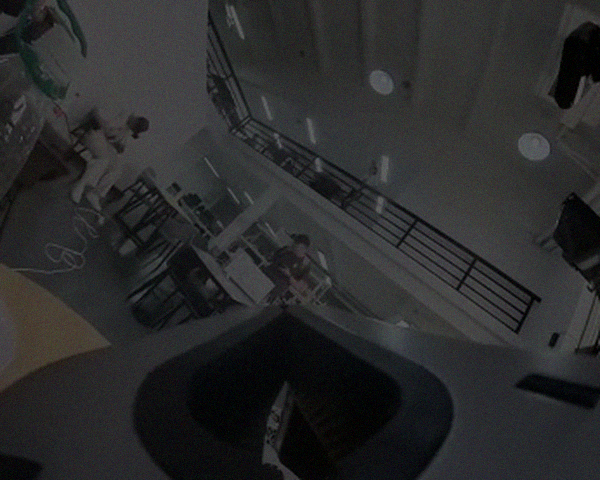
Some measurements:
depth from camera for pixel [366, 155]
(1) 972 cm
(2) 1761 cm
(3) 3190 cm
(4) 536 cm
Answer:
4
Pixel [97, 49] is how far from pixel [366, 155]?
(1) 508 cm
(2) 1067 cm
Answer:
1
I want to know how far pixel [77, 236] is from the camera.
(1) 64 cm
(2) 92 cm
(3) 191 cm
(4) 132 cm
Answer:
3
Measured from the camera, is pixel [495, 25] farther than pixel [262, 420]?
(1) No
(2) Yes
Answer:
2
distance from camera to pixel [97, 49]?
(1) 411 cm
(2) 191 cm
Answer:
2
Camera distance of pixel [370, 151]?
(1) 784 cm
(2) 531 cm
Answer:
2
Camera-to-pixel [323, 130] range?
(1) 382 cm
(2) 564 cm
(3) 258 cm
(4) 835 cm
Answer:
2
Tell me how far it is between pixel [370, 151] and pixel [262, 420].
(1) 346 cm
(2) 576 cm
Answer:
2
